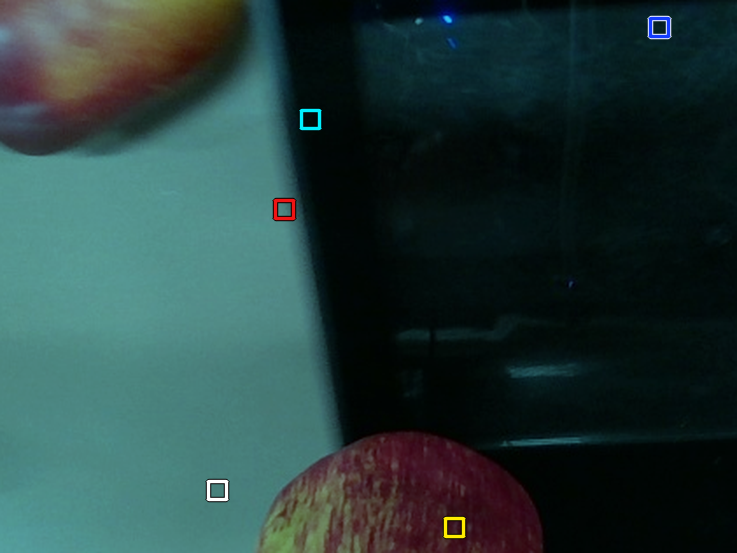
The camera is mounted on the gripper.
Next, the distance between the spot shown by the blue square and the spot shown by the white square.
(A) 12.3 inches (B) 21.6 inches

A

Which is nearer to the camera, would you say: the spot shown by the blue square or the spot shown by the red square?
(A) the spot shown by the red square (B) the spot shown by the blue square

B

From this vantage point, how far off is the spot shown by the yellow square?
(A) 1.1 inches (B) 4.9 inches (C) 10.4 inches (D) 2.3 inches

B

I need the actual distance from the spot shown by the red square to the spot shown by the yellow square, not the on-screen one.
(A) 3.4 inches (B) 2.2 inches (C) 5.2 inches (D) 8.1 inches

D

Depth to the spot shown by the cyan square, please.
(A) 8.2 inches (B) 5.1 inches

A

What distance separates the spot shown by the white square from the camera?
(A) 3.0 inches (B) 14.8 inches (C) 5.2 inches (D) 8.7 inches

B

